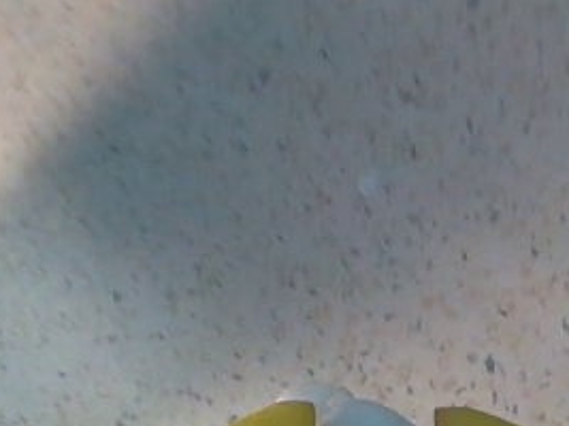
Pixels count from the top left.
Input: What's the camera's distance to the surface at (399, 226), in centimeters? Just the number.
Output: 27.5
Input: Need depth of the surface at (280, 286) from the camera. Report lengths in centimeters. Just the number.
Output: 29.8
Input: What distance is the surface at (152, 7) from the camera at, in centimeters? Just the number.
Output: 35.6
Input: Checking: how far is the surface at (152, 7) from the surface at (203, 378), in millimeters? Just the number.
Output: 156
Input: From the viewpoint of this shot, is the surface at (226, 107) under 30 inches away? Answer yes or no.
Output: yes
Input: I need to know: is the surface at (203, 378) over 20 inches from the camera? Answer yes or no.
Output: no
